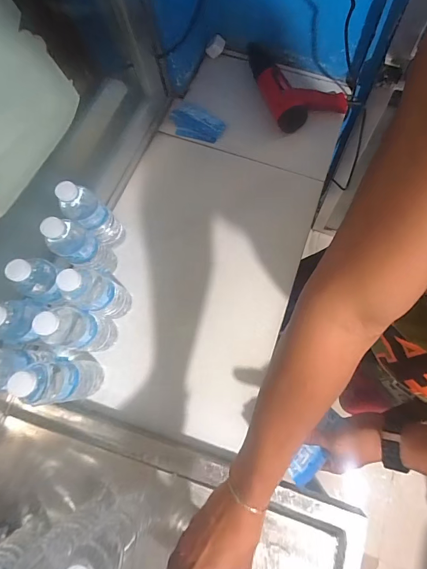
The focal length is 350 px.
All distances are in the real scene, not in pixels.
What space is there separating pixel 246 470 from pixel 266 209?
515 millimetres

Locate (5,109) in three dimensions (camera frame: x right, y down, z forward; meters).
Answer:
(-0.271, -0.236, 0.471)

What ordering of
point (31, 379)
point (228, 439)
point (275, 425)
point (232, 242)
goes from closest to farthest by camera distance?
point (275, 425) < point (31, 379) < point (228, 439) < point (232, 242)

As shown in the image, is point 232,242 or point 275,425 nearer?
point 275,425

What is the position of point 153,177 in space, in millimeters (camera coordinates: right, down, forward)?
(-135, -254, 805)

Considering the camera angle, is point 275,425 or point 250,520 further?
point 250,520

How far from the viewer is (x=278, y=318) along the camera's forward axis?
0.694 meters

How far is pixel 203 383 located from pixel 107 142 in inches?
22.89

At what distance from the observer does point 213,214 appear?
0.770m

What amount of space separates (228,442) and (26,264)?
44.4 cm

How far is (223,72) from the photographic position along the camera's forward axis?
872 mm

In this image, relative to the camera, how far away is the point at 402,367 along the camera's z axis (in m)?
0.431

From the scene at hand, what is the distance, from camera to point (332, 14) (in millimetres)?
677

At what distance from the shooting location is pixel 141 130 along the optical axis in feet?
2.681

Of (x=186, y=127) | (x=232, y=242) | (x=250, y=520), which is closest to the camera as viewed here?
(x=250, y=520)

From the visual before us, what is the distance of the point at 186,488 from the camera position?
0.622 meters

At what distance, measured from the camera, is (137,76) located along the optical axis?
73.5cm

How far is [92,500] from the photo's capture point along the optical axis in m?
0.624

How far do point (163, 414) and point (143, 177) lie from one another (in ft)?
1.621

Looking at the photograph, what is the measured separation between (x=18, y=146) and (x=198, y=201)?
362mm

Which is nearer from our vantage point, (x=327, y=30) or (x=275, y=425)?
(x=275, y=425)

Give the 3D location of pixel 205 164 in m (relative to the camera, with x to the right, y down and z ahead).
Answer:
(-0.016, -0.288, 0.795)

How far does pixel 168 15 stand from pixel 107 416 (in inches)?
31.49
